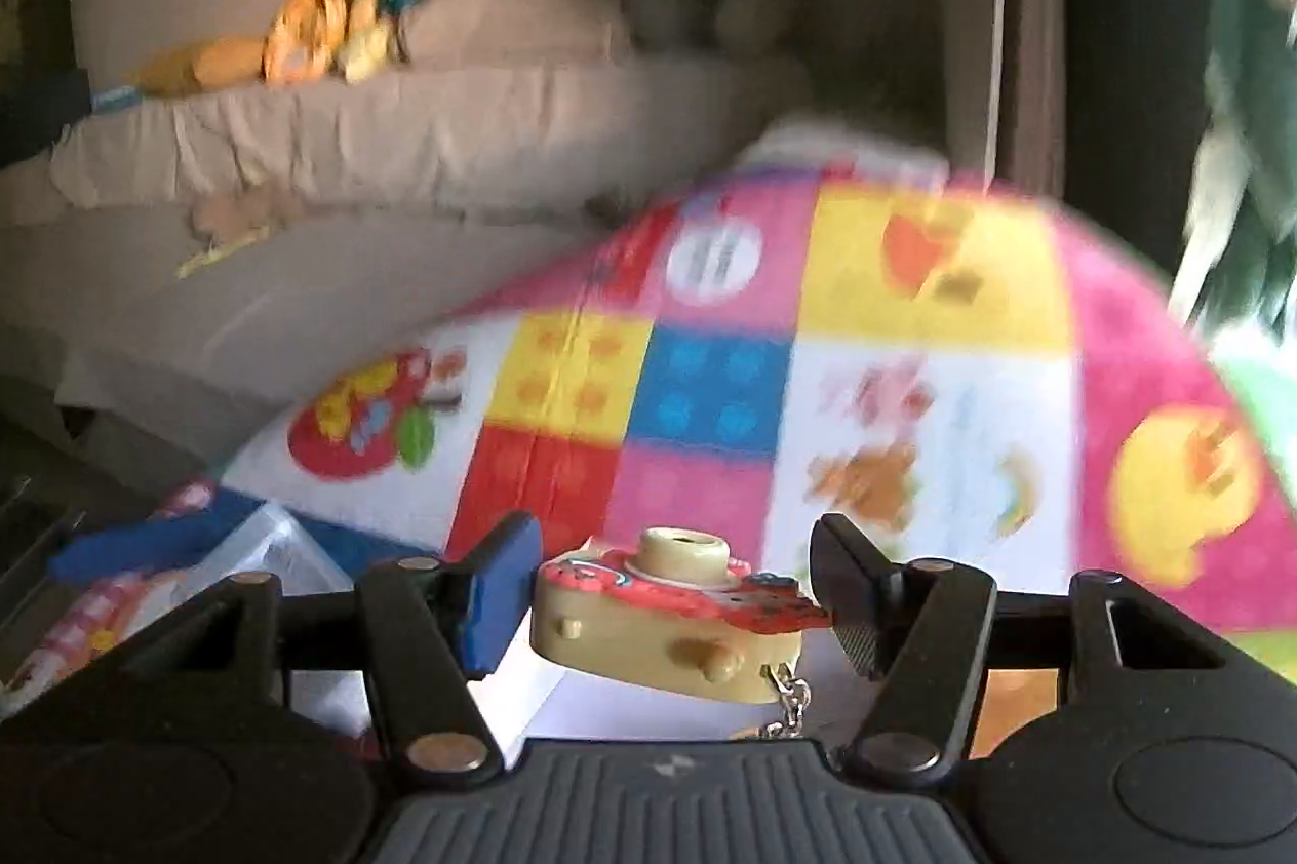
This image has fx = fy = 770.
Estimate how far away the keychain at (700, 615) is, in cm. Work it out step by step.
Physical span ≈ 4.7 cm
Edges: (534, 579), (804, 639)
Apparent span = √((804 - 534)² + (639 - 579)²) = 277 px
Depth = focal length · physical span / apparent span = 770 · 4.7 / 277 = 13.1 cm
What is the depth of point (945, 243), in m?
0.554
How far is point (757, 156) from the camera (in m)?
0.793
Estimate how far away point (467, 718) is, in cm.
6.1
